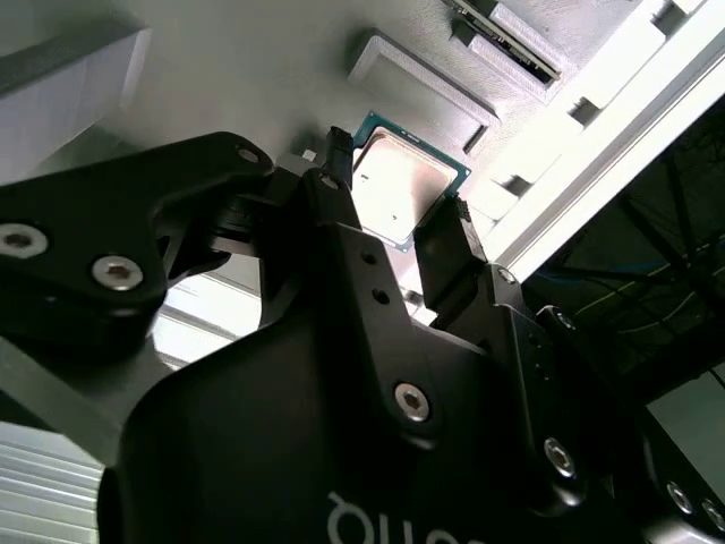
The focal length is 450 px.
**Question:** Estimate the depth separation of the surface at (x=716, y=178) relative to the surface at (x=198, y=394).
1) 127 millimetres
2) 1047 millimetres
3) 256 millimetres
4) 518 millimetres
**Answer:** 2

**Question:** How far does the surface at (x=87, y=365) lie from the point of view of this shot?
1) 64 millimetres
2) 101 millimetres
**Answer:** 1

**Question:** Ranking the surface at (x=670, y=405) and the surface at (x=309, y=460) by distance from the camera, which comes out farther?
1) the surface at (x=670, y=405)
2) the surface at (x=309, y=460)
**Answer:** 1

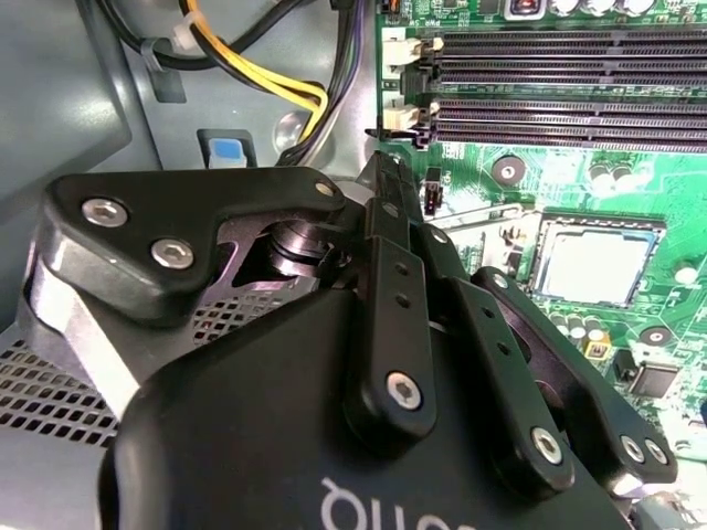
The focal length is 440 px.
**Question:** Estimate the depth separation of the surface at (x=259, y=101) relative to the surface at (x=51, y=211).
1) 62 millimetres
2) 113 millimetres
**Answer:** 2

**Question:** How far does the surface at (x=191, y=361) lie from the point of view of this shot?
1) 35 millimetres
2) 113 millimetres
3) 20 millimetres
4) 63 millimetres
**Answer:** 4

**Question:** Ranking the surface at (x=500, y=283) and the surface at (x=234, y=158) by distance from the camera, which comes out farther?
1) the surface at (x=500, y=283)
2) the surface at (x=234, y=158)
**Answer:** 2

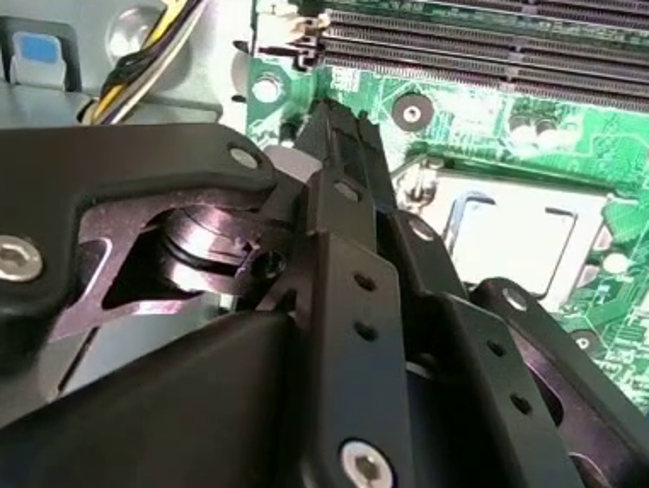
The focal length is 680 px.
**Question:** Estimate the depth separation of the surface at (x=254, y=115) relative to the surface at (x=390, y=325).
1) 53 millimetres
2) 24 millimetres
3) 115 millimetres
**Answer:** 3

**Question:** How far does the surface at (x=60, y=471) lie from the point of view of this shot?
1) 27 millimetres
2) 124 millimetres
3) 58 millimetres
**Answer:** 3

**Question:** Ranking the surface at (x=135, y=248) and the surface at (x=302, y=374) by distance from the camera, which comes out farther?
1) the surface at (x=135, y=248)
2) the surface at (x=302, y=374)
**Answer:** 1

